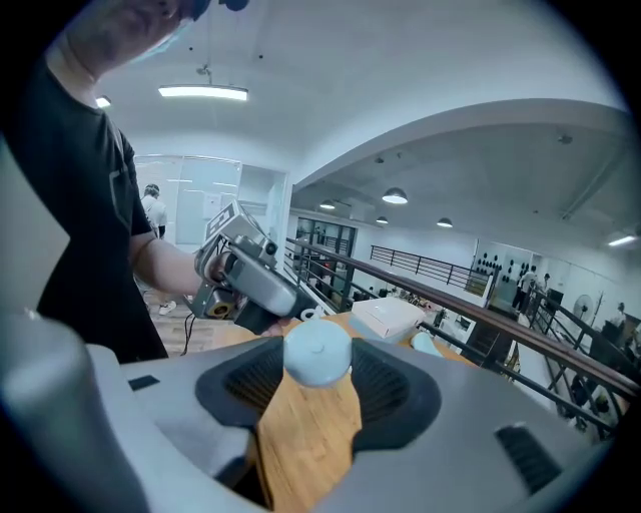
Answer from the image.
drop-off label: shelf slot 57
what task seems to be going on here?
a gripper seems to be picking up or holding a round, pale blue object over a wooden table.
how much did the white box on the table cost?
can't tell from the photo.
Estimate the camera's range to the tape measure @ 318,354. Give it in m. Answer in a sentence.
It's roughly 0.09 m from the lens.
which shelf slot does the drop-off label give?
the label gives shelf slot 57.
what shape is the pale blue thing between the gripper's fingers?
it looks round from this view.
